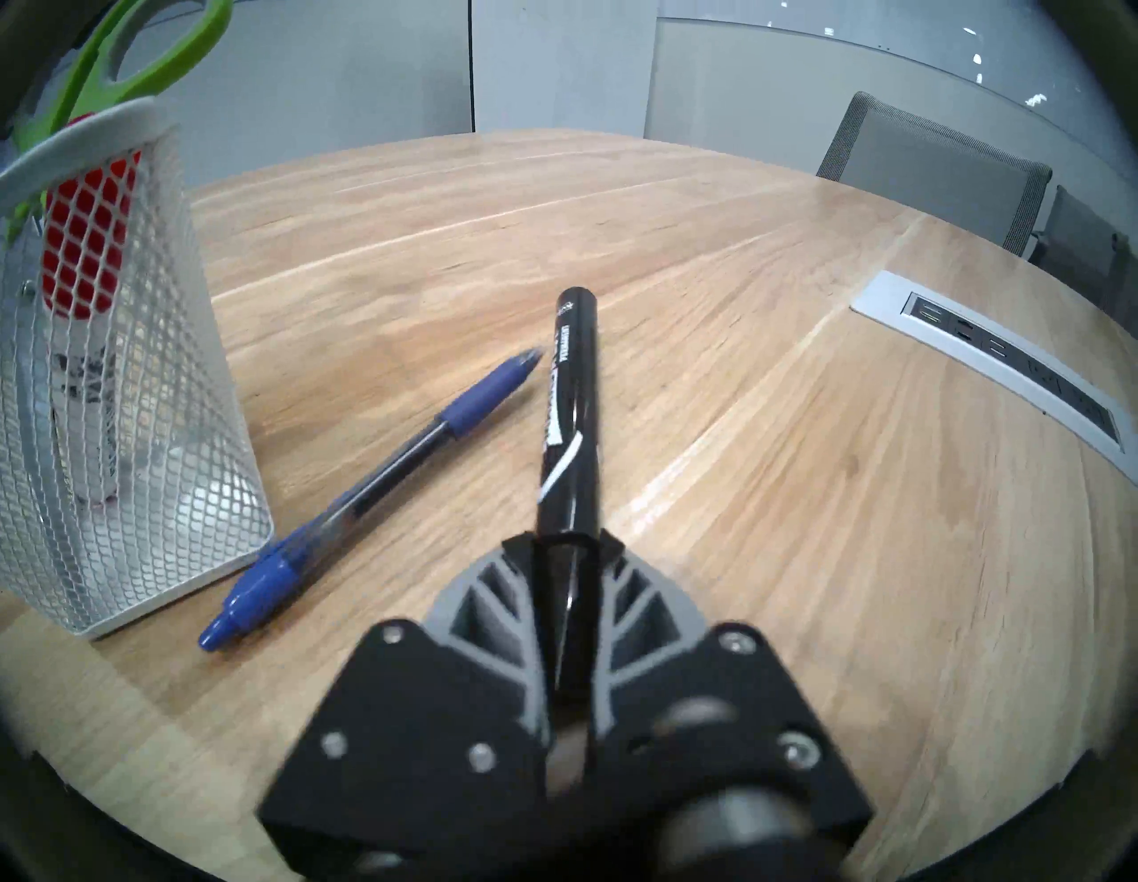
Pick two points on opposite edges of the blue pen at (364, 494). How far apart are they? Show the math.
Actual size: about 13.2 cm
Opposite edges: (200, 646), (513, 357)
Apparent size = sqrt((513 - 200)^2 + (646 - 357)^2) = 426 px
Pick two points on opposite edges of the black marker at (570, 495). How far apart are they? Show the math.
Actual size: about 1.7 cm
Opposite edges: (539, 495), (599, 495)
Apparent size = 599 - 539 = 60 px
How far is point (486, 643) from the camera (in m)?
0.086
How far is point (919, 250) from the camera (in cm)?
39.4
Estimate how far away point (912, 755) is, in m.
0.079
